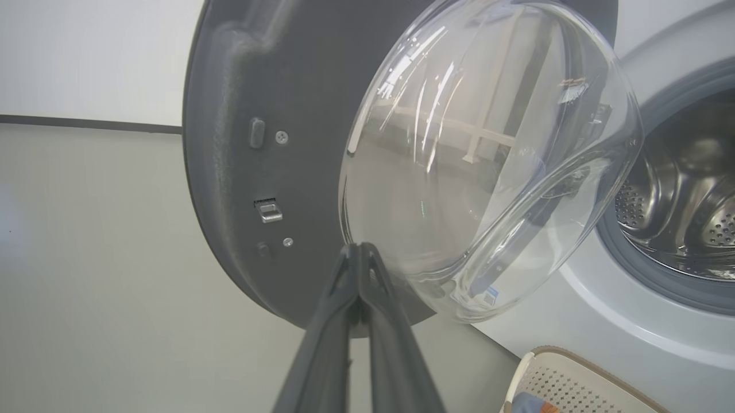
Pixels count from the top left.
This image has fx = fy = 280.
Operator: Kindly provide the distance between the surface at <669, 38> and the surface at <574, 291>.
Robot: Best guess: 0.38 metres.
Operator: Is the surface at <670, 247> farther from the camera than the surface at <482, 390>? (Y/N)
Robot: N
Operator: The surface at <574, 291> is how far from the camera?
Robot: 0.47 metres from the camera.
